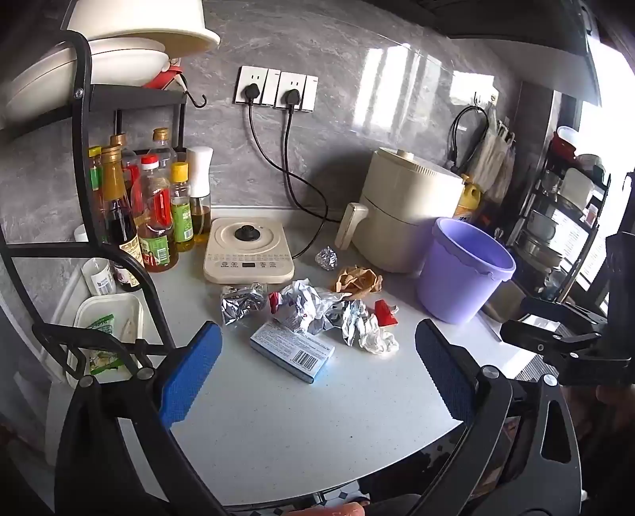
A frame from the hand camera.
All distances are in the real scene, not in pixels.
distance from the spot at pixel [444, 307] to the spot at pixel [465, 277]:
8.3 centimetres
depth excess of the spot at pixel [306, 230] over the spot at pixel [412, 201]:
19.2 centimetres
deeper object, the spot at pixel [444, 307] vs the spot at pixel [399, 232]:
The spot at pixel [399, 232]
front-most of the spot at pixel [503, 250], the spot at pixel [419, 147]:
The spot at pixel [503, 250]
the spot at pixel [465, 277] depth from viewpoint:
36.5 centimetres
